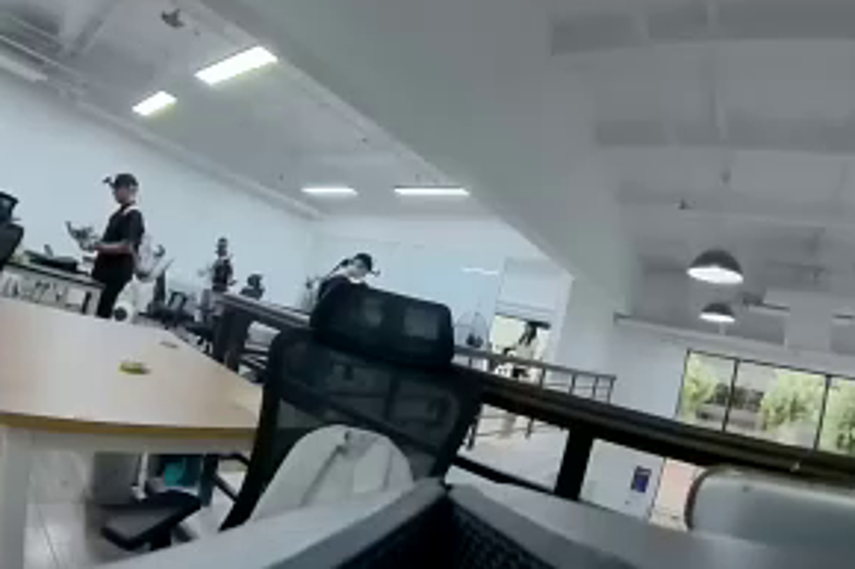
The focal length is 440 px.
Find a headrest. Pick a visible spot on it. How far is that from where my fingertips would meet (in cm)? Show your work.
Where the fingertips would meet: at (459, 469), depth ~ 11.0 cm
Headrest: at (396, 328), depth ~ 109.6 cm
Ahead = object depth - fingertip depth = 109.6 - 11.0 = 98.6 cm
Right of the fingertips ~ -8.9 cm
Down from the fingertips ~ 10.6 cm
Straight-line distance = sqrt(ahead**2 + right**2 + down**2) = sqrt(98.6**2 + (-8.9)**2 + 10.6**2) = 99.6 cm
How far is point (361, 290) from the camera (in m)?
1.127
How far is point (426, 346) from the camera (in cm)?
105.9
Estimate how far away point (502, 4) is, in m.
2.909
